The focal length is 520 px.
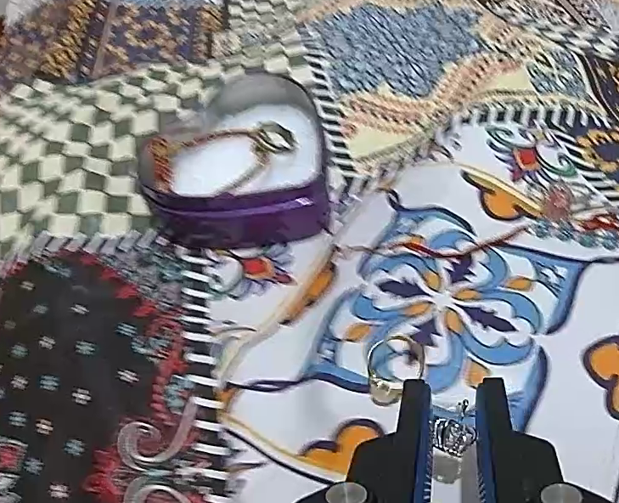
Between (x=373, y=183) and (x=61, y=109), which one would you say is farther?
(x=61, y=109)

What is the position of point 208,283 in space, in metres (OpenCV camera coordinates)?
(-0.048, 0.014, 0.241)

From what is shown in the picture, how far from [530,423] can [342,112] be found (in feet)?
0.723

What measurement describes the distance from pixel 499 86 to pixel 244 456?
23.0 centimetres

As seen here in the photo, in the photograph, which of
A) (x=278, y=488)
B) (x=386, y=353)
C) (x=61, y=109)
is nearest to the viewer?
(x=278, y=488)

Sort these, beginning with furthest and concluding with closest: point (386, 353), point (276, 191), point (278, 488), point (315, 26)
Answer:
point (315, 26) > point (276, 191) > point (386, 353) > point (278, 488)

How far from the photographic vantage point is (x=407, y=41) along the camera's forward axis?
0.347 meters

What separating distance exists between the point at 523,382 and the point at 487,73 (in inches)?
8.40

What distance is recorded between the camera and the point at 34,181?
10.89 inches

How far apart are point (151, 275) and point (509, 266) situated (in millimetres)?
165

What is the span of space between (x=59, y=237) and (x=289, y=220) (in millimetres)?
127

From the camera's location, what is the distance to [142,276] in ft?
0.812

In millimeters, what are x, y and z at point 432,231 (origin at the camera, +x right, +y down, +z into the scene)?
(48, -8, 200)

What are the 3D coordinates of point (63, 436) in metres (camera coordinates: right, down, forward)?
(-0.103, 0.070, 0.183)

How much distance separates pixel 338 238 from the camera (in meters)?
0.240

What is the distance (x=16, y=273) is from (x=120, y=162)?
0.296 feet

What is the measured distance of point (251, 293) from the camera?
9.12 inches

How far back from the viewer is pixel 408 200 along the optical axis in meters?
0.226

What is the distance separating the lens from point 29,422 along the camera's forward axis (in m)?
0.189

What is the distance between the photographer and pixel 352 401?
159mm

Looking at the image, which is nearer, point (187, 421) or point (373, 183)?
point (187, 421)

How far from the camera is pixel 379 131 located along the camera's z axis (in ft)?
0.956

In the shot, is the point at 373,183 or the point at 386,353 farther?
the point at 373,183
